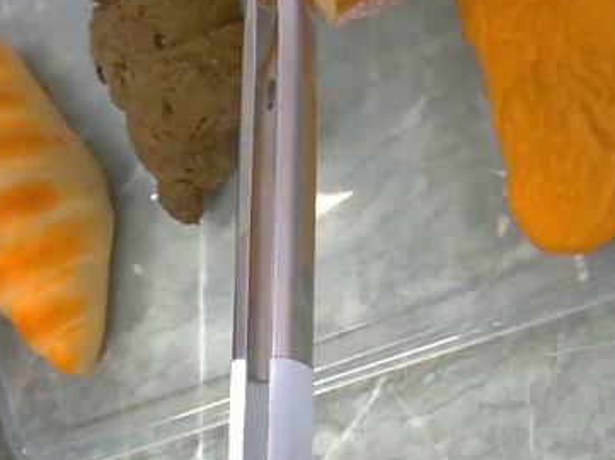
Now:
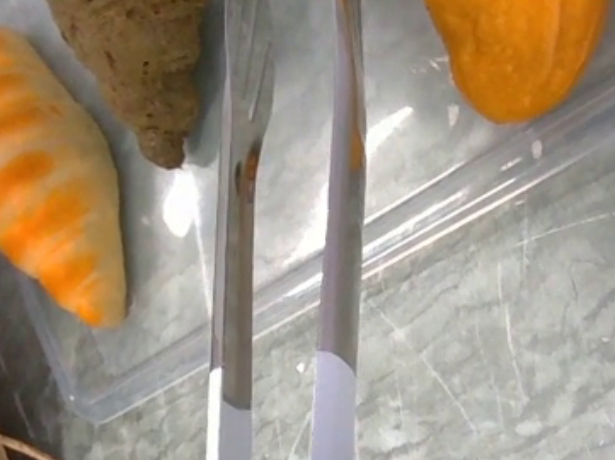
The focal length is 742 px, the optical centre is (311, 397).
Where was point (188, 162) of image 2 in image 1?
[204, 219]
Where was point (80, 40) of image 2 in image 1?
[127, 79]
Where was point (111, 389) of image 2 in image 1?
[63, 442]
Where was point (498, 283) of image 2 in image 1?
[526, 387]
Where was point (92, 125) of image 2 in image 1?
[95, 161]
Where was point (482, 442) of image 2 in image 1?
out of view
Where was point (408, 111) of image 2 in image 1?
[456, 213]
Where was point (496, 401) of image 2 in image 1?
out of view
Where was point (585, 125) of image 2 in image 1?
out of view
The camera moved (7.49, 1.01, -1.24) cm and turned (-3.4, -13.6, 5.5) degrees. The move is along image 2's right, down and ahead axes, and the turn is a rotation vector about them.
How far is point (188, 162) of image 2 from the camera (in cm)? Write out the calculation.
Same point in image 1: (204, 219)
Lens distortion: small
Corrected for the turn = (204, 219) rotated by (3.4, 13.6, -5.5) degrees = (362, 176)
Disparity in x = 362 - 188 = 174 px
Pixels from centre = 362 - 311 = 51 px
Depth = (focal length * move right - pixels from centre * move ahead) / disparity = (742 * 7.49 - 51 * (-1.24)) / 174 = (5557.58 - (-63.24)) / 174 = 5620.82 / 174 = 32.3 cm
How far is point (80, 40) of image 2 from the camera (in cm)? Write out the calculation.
Same point in image 1: (127, 79)
Lens distortion: small
Corrected for the turn = (127, 79) rotated by (3.4, 13.6, -5.5) degrees = (273, 48)
Disparity in x = 273 - 80 = 193 px
Pixels from centre = 273 - 311 = -38 px
Depth = (focal length * move right - pixels from centre * move ahead) / disparity = (742 * 7.49 - (-38) * (-1.24)) / 193 = (5557.58 - 47.12) / 193 = 5510.46 / 193 = 28.6 cm
